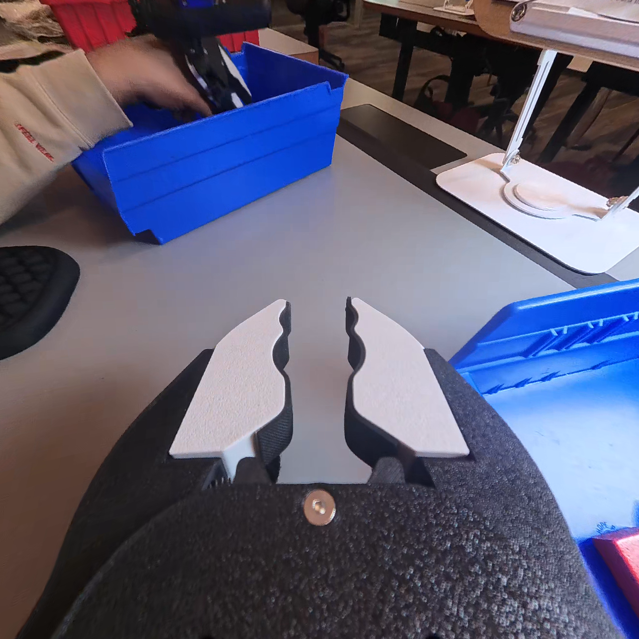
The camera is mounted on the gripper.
How far away from the viewer does pixel (330, 392) sit, in millimetres? Digits only. Answer: 204
How far is pixel (277, 261) from me, looking through this camera, in millimetres? Digits only. Answer: 285
is pixel (129, 270) nearer to camera compared to pixel (91, 358) Answer: no
Work out how far pixel (330, 392) is from pixel (183, 444). Answer in millimetres. Digits only. Answer: 148
By how much does the camera's distance to pixel (183, 444) exceed its distance to pixel (465, 610), in millimetres? Digits only. Answer: 26
What distance is pixel (617, 579) from the camera at, in millimetres? Digits only. Answer: 144
Measure the straight-line distance from pixel (129, 270) to pixel (277, 261). Answer in millimetres. Digits only. Answer: 150
